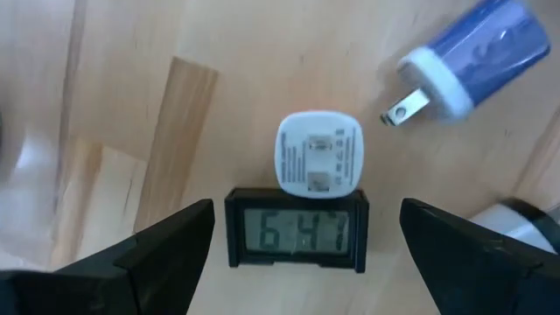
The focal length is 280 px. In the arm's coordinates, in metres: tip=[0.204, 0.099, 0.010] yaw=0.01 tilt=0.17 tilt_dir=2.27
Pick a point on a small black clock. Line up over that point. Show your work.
Small black clock: at (297, 229)
Where the gripper would land: (309, 200)
Error right in the image ≈ -0.005 m
Error up in the image ≈ -0.013 m
Image right, in the arm's axes = (cos(yaw), sin(yaw)) = (cos(0.01), sin(0.01)) = (1.000, 0.010)
Image up, in the arm's axes = (-sin(yaw), cos(yaw)) = (-0.010, 1.000)
Move = error right × image right + error up × image up = -0.005 × (1.000, 0.010) + (-0.013) × (-0.010, 1.000) = (-0.005, -0.013) m
Target = tip + move = (0.204, 0.099) + (-0.005, -0.013) = (0.199, 0.086) m
Distance to move = √((-0.005)² + (-0.013)²) = 0.014 m
Lined up before moving (within 0.02 m)? 0.014 < 0.02, so yes
